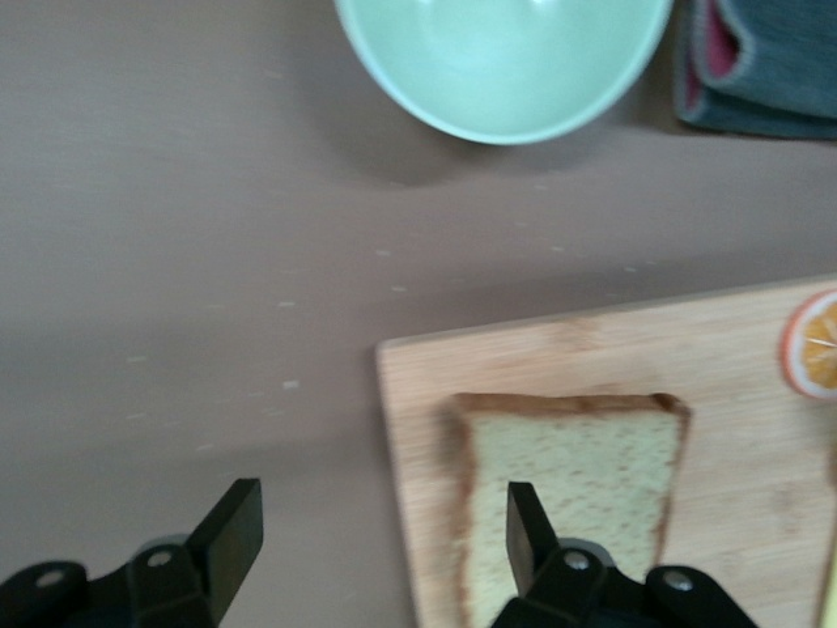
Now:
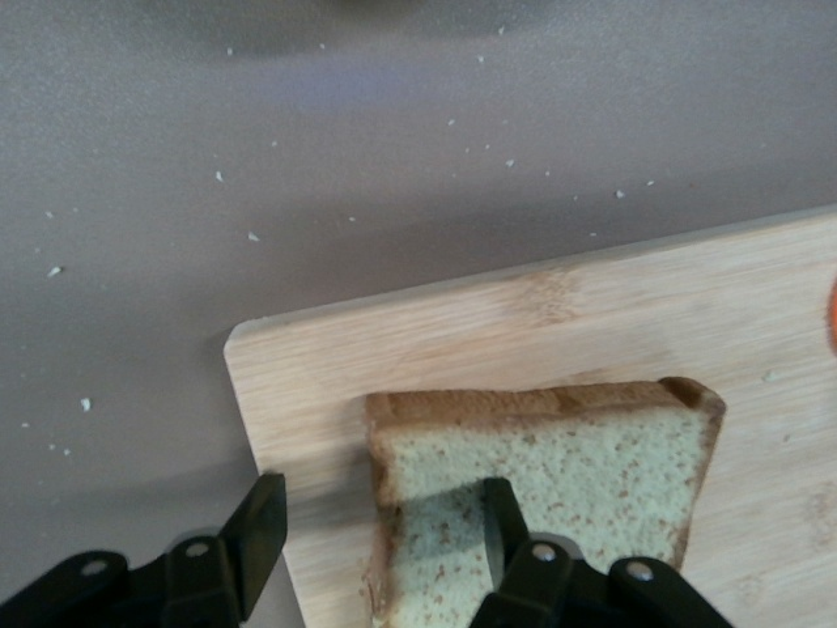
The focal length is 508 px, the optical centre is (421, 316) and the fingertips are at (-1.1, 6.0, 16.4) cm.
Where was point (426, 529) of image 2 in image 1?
[491, 480]
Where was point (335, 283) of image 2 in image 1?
[444, 318]
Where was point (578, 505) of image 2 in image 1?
[592, 474]
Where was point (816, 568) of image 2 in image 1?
[786, 552]
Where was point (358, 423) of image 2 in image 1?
[454, 406]
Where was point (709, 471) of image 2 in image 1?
[688, 460]
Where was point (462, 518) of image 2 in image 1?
[514, 475]
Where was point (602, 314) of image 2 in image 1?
[614, 347]
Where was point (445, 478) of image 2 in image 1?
[504, 446]
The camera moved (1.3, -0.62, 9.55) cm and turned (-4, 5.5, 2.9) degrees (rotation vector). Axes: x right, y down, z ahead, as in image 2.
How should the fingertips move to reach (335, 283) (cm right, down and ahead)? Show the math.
Same point in image 1: (444, 318)
Lens distortion: small
With the camera's turn undone = (444, 318) rotated by (4, -5.5, -2.9) degrees = (394, 283)
Disparity in x = 394 - 335 = 59 px
Pixels from centre = 394 - 421 = -27 px
Depth = (focal length * move right - pixels from centre * move ahead) / disparity = (508 * 1.3 - (-27) * 9.55) / 59 = (660.4 - (-257.85)) / 59 = 918.25 / 59 = 15.6 cm
Right of the camera = (x - centre x) * depth / focal length = (335 - 421) * 15.6 / 508 = -2.6 cm
Down from the camera = (y - centre y) * depth / focal length = (283 - 316) * 15.6 / 508 = -1.0 cm
Offset = (right, down, depth) - fingertips = (-2.6, -1.0, 15.6) - (-1.1, 6.0, 16.4) = (-1.5, -7.0, -0.8) cm
Would the fingertips close on that exact spot? no
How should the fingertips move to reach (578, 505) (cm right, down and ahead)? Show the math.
Same point in image 1: (592, 474)
Lens distortion: small
With the camera's turn undone = (592, 474) rotated by (4, -5.5, -2.9) degrees = (543, 425)
Disparity in y = 425 - 505 = -80 px
Pixels from centre = 425 - 316 = 109 px
Depth = (focal length * move down - pixels from centre * move ahead) / disparity = (508 * (-0.62) - 109 * 9.55) / (-80) = (-314.96 - 1040.95) / (-80) = -1355.91 / (-80) = 16.9 cm
Right of the camera = (x - centre x) * depth / focal length = (578 - 421) * 16.9 / 508 = 5.2 cm
Down from the camera = (y - centre y) * depth / focal length = (505 - 316) * 16.9 / 508 = 6.3 cm
Offset = (right, down, depth) - fingertips = (5.2, 6.3, 16.9) - (-1.1, 6.0, 16.4) = (6.3, 0.3, 0.5) cm
Would the fingertips close on that exact spot? no
